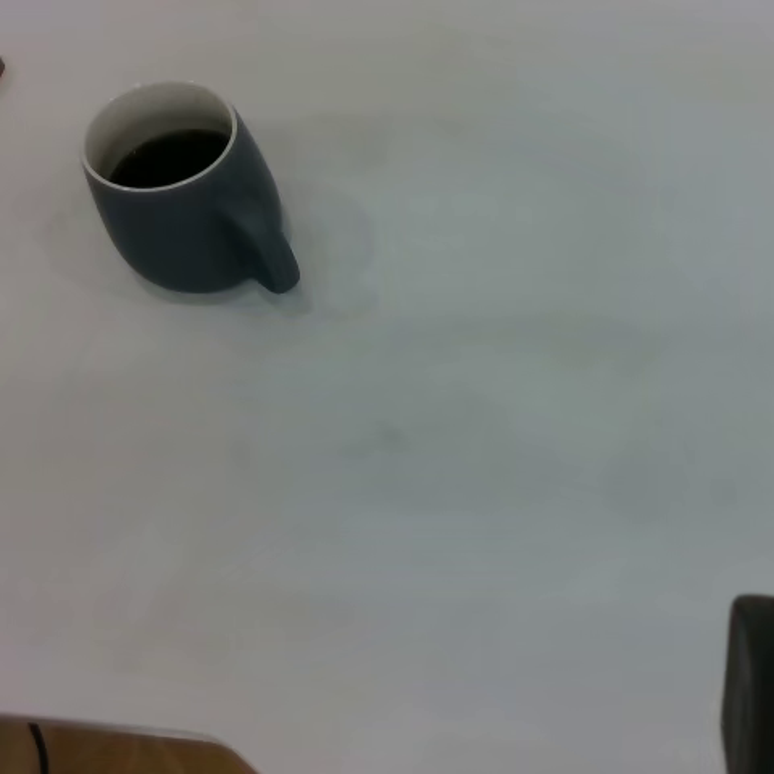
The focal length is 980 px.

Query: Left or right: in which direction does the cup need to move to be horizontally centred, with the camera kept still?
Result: right
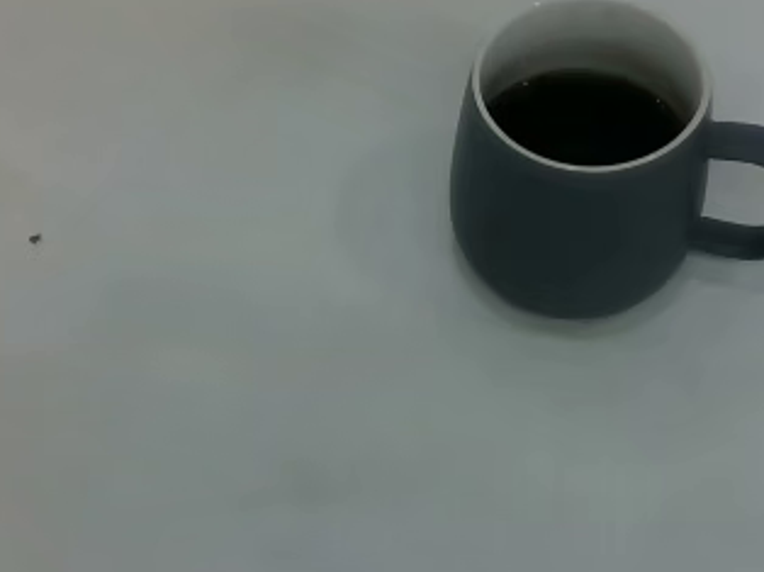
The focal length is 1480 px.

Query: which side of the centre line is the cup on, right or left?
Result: right
